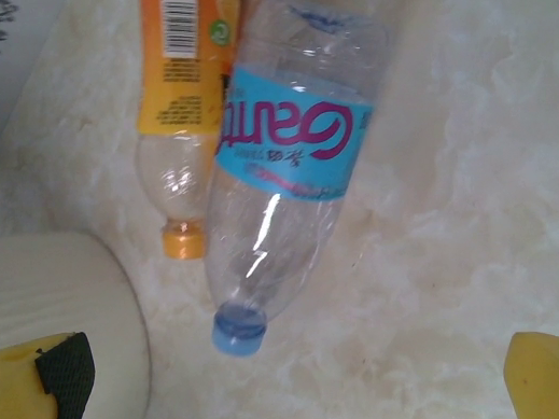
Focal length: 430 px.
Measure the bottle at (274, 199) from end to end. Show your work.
Actual size ≈ 19.4 cm
Edges: (233, 355), (325, 7)
Size in the image = √((325 - 233)² + (355 - 7)²) = 360 px
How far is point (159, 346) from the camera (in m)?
0.364
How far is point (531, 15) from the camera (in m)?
0.182
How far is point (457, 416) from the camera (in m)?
0.216
